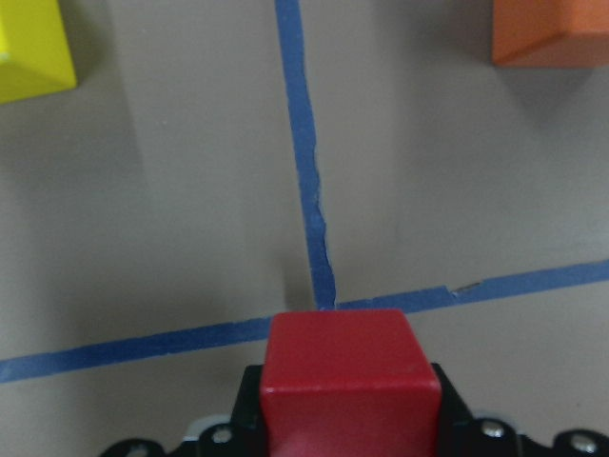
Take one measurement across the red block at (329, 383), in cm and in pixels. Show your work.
Actual size ≈ 5.0 cm
Opposite edges: (262, 383), (439, 383)
Size in pixels = 439 − 262 = 177 px
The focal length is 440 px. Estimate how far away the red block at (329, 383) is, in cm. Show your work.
Distance from the camera = focal length × actual size / size in pixels = 440 × 5.0 / 177 = 12.4 cm
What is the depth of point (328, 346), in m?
0.138
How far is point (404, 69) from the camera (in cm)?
18.3
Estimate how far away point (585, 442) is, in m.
0.101
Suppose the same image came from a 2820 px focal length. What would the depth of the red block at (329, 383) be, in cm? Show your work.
Distance from the camera = focal length × actual size / size in pixels = 2820 × 5.0 / 177 = 79.7 cm
